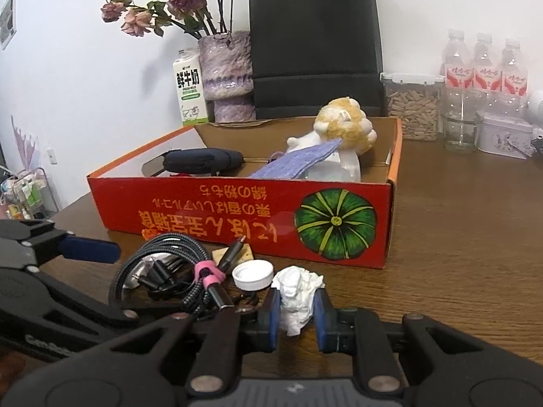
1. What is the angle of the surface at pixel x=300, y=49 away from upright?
2 deg.
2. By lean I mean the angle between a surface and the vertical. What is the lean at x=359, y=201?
1 deg.
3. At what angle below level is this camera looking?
26 deg.
